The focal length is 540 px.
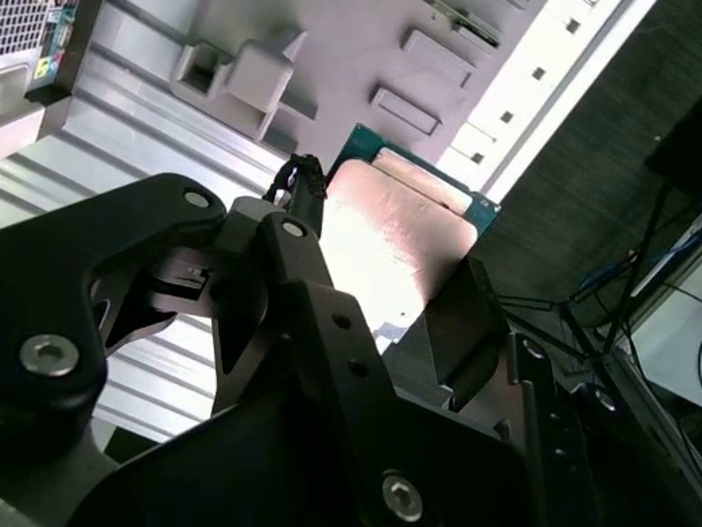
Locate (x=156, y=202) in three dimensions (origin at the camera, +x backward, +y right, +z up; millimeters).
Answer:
(-101, -37, 11)

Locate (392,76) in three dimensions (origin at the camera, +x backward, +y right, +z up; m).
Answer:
(-0.411, 0.032, 0.144)

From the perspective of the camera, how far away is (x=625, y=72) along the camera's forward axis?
47.41 inches

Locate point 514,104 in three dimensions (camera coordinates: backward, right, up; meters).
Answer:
(-0.429, 0.131, 0.127)

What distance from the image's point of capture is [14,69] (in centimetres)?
34.1

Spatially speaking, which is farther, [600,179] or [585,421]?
[600,179]

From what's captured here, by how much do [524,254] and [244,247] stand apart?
55.63 inches

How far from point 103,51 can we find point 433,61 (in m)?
0.254

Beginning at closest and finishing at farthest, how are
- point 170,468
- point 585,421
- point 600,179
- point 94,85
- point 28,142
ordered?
point 170,468 < point 585,421 < point 28,142 < point 94,85 < point 600,179

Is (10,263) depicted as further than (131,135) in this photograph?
No

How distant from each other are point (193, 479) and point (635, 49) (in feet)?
4.548

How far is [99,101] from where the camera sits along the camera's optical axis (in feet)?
1.406

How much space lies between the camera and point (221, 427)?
0.071 meters

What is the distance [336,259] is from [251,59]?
0.559 ft

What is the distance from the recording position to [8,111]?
13.62 inches

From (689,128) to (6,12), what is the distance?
135.8 cm

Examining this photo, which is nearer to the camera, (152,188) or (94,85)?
(152,188)

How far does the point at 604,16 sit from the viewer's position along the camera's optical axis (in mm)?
397

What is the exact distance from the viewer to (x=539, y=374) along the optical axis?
0.364ft

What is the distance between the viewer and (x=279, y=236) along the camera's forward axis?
108 mm

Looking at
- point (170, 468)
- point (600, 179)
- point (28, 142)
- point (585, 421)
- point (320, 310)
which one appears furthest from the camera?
point (600, 179)

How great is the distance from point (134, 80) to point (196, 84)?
0.233ft

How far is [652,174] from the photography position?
132.3cm
